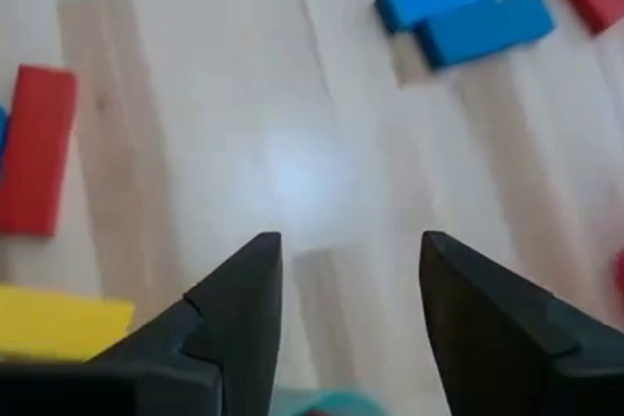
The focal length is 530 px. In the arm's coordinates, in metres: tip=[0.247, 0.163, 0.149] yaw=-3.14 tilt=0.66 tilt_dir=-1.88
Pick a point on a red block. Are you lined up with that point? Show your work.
Red block: at (25, 212)
Going straight down, the gripper lands at: (245, 286)
Error right in the image ≈ -0.098 m
Error up in the image ≈ 0.028 m
Image right, in the arm's axes = (cos(yaw), sin(yaw)) = (cos(-3.14), sin(-3.14)) = (-1.000, -0.002)
Image up, in the arm's axes = (-sin(yaw), cos(yaw)) = (0.002, -1.000)
Move = error right * image right + error up * image up = -0.098 * (-1.000, -0.002) + 0.028 * (0.002, -1.000) = (0.098, -0.028) m
Target = tip + move = (0.247, 0.163) + (0.098, -0.028) = (0.345, 0.135) m
Length of the move = sqrt(0.098^2 + (-0.028)^2) = 0.102 m
Lined up (within 0.02 m)? 0.102 >= 0.02, so no
